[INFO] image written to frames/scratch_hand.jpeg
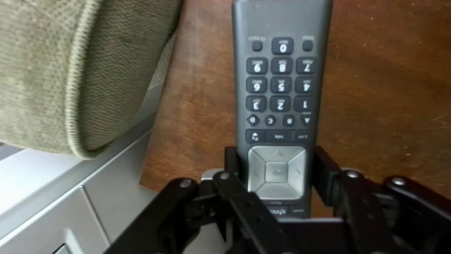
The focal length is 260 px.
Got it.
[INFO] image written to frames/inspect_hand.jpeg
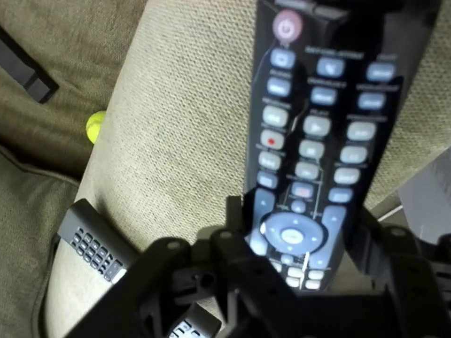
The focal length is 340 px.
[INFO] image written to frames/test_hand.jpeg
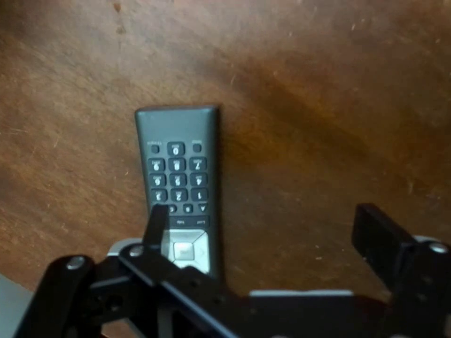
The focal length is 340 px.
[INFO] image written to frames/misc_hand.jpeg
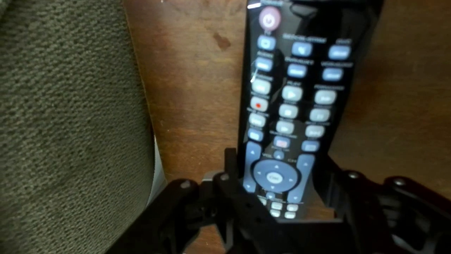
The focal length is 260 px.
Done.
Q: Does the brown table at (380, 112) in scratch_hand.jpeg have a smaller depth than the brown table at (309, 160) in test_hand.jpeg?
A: no
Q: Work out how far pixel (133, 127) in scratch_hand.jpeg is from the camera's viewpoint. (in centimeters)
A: 35.5 cm
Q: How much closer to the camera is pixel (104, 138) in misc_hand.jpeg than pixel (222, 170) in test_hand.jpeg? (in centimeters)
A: 6.6 cm
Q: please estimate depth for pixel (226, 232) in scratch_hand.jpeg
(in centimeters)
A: 10.8 cm
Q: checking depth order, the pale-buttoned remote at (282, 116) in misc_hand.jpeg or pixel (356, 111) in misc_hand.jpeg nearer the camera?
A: the pale-buttoned remote at (282, 116) in misc_hand.jpeg
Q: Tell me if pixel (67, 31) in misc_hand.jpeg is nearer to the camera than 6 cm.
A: no
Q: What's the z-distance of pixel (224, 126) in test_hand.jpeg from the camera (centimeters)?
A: 22.8 cm
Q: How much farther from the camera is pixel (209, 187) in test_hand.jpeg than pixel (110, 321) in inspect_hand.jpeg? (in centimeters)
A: 13.7 cm
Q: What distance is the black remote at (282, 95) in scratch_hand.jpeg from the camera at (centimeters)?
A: 14.2 cm
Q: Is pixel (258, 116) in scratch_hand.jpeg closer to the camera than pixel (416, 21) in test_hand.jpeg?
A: yes
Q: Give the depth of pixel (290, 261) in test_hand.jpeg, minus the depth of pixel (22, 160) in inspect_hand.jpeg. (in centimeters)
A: -36.9 cm
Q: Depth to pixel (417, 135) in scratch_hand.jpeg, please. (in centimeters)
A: 28.2 cm
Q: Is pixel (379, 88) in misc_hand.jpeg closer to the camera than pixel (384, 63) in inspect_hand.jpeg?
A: no
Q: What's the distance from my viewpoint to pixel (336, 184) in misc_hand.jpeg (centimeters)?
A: 12.5 cm
